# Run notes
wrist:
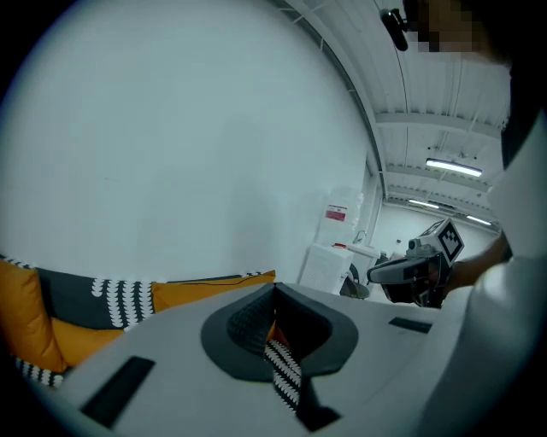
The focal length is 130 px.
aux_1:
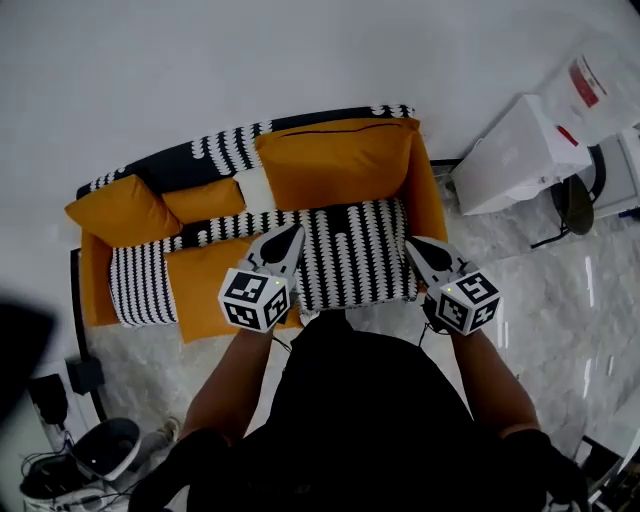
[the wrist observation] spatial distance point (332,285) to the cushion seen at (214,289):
0.79 meters
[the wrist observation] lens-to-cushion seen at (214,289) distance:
0.41 meters
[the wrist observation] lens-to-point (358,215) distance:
0.87 meters
